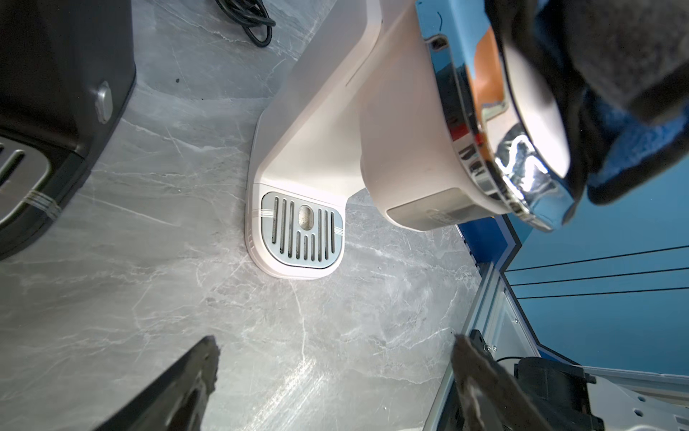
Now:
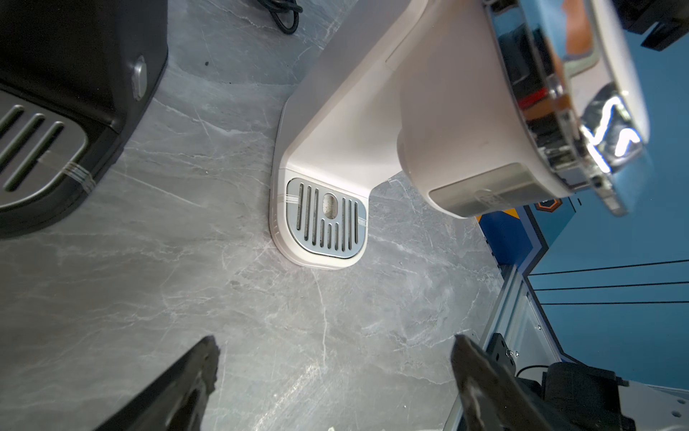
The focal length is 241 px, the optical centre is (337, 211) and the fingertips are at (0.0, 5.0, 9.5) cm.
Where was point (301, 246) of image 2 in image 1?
[277, 259]
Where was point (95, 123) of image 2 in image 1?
[59, 149]
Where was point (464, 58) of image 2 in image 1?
[410, 88]
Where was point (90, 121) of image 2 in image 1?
[53, 147]
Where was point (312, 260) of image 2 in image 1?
[288, 272]
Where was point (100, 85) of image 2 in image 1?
[62, 112]
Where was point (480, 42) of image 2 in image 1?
[424, 75]
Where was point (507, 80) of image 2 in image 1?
[443, 113]
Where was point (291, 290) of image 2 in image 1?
[269, 302]
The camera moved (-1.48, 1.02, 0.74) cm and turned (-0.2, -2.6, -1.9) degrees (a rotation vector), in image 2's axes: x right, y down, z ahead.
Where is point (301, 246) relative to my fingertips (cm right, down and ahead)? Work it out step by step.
Match in image 1: (277, 259)
Lens distortion: small
With the camera's turn undone = (277, 259) rotated by (0.2, 2.6, 1.9) degrees = (287, 256)
Disparity in x = 287 − 301 = -14 px
Pixels from centre = 287 − 337 = -50 px
Depth = (focal length × move right − pixels from centre × move ahead) ÷ disparity = (241 × (-1.48) − (-50) × 0.74) ÷ (-14) = (-356.68 − (-37)) ÷ (-14) = -319.68 ÷ (-14) = 22.8 cm
Right of the camera ≈ -3.4 cm
Down from the camera ≈ 3.1 cm
From the fingertips = (right, down, depth) − fingertips = (-3.4, 3.1, 22.8) − (0.0, 5.0, 9.5) = (-3.4, -1.9, 13.3) cm
Between the fingers? no
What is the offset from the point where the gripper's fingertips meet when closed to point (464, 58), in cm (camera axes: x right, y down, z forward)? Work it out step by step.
Match in image 1: (410, 88)
Lens distortion: small
With the camera's turn undone = (410, 88) rotated by (0.2, 2.6, 1.9) degrees = (426, 88)
Disparity in x = 426 − 464 = -38 px
Pixels from centre = 426 − 337 = 89 px
Depth = (focal length × move right − pixels from centre × move ahead) ÷ disparity = (241 × (-1.48) − 89 × 0.74) ÷ (-38) = (-356.68 − 65.86) ÷ (-38) = -422.54 ÷ (-38) = 11.1 cm
Right of the camera ≈ 5.9 cm
Down from the camera ≈ -6.6 cm
From the fingertips = (right, down, depth) − fingertips = (5.9, -6.6, 11.1) − (0.0, 5.0, 9.5) = (5.9, -11.6, 1.6) cm
Between the fingers? no
